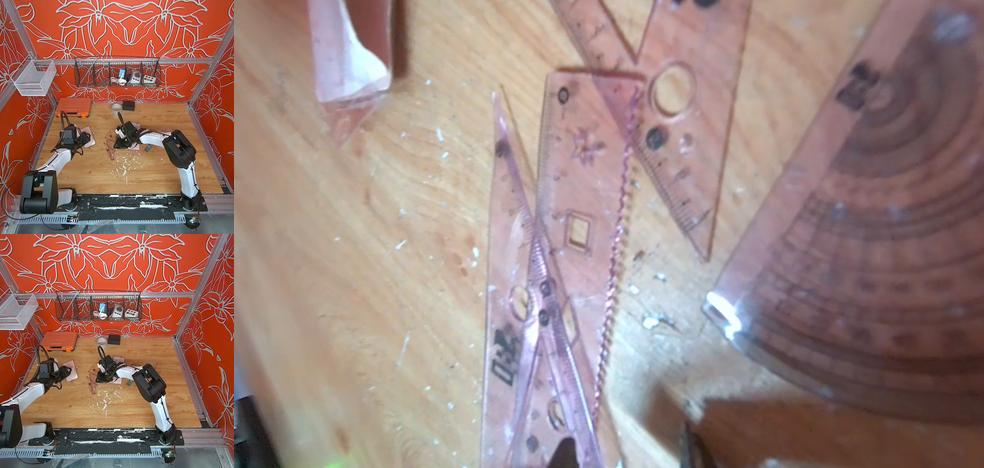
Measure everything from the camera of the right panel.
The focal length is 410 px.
(1) Checking: how far is the ruler at column 590, row 169 from my camera right now?
Solution: around 10.7 cm
(2) Checking: how far is the surface at column 662, row 46 from my camera right now?
Solution: around 9.0 cm
(3) Checking: how far is the surface at column 618, row 300 from my camera right now?
Solution: around 10.7 cm
(4) Checking: how far is the surface at column 671, row 307 from my camera right now?
Solution: around 9.7 cm
(5) Checking: how far is the surface at column 758, row 415 from my camera right now?
Solution: around 8.6 cm
